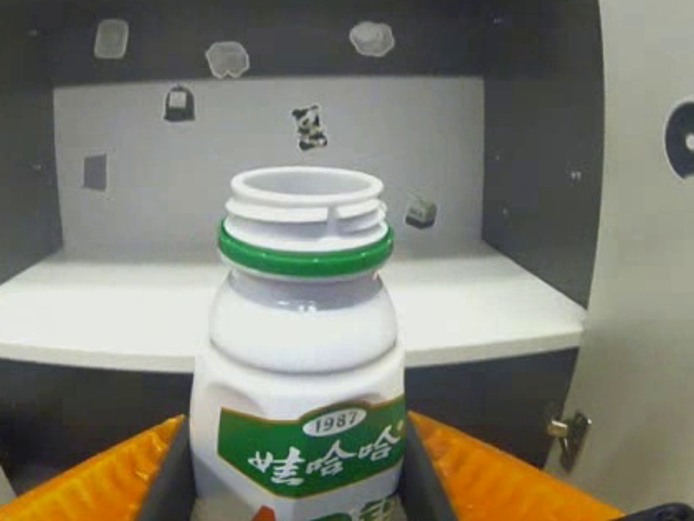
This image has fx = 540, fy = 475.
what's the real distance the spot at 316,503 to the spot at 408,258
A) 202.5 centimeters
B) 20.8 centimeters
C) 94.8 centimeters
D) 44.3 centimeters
D)
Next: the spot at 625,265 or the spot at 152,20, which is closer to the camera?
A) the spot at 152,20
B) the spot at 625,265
B)
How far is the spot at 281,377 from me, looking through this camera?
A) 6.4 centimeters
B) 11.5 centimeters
B)
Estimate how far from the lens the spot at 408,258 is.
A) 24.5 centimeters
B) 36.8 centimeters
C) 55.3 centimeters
C)
